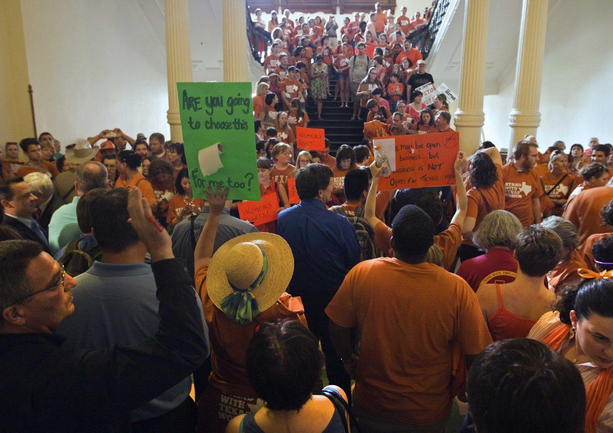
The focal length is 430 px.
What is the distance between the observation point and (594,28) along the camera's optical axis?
1192 cm

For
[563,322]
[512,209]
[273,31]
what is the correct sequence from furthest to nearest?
1. [273,31]
2. [512,209]
3. [563,322]

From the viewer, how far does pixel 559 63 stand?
13.7m

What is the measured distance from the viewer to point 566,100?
13.4 m

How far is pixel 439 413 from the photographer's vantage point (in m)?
2.05

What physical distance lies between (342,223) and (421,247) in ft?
3.62

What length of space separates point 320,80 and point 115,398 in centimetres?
1146

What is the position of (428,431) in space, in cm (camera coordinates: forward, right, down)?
(205, 58, 102)

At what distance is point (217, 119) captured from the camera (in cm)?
249

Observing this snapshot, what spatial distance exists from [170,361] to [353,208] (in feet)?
8.60

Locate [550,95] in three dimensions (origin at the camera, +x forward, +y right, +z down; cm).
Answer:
(1428, 804, -399)

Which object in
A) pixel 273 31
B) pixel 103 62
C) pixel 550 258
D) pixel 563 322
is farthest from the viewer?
pixel 273 31

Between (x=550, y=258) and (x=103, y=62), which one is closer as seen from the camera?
(x=550, y=258)

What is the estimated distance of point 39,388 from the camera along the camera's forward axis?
111 cm

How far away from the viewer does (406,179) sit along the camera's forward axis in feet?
11.8

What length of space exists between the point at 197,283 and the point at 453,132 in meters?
2.43

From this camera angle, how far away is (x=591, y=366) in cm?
155

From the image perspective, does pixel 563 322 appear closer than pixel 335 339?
Yes

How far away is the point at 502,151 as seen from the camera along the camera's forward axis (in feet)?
47.0

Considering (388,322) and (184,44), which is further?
(184,44)

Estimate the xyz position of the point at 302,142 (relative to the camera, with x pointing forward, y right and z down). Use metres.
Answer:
(6.40, -0.06, -1.09)

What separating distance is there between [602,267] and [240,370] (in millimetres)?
1945

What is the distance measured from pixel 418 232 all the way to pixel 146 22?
47.2 feet
